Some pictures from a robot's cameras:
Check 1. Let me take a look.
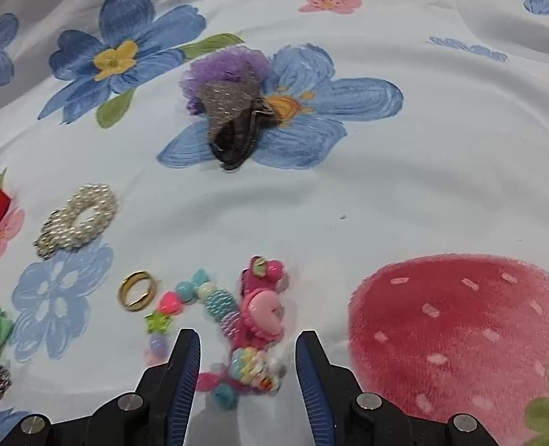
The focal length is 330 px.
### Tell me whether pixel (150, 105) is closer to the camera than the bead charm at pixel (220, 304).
No.

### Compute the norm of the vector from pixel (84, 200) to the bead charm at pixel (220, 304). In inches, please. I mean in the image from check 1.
6.5

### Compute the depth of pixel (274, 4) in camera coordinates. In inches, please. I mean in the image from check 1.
15.1

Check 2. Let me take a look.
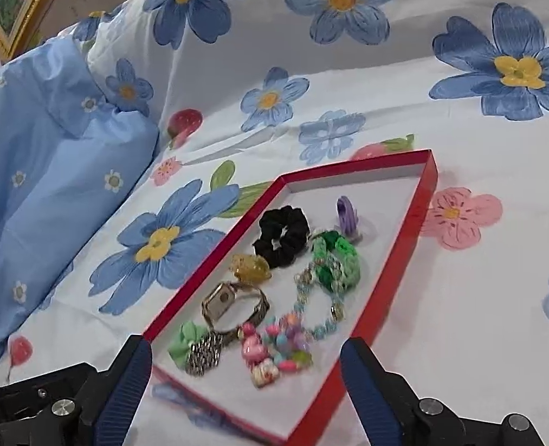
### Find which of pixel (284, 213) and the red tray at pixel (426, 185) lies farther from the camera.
pixel (284, 213)

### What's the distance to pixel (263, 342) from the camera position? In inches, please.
9.7

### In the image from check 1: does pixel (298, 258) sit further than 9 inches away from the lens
No.

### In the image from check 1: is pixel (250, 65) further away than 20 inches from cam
No.

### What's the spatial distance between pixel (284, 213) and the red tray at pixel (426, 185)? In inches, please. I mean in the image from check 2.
6.3

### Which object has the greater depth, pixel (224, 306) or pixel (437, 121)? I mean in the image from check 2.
pixel (437, 121)

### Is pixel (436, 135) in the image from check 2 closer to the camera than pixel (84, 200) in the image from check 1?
No.

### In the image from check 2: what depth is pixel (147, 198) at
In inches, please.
25.3

